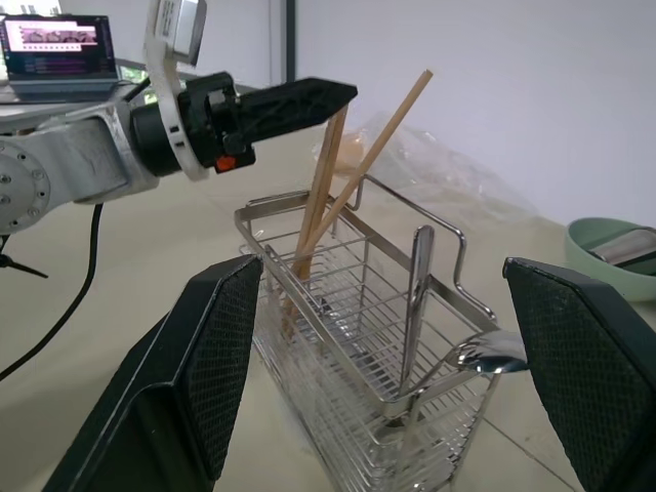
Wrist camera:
The picture puts the spot at (281, 420) at a depth of 32.1 cm.
The spot at (100, 198) sits 27.2 cm from the camera.
The camera sees the spot at (571, 398) at a depth of 7.2 cm.
The spot at (281, 420) lies at a distance from the spot at (571, 438) of about 28.1 cm.
Seen from the camera, of the spot at (315, 217) and the spot at (147, 154) the further one is the spot at (315, 217).
The spot at (571, 438) lies at roughly 7.2 cm from the camera.
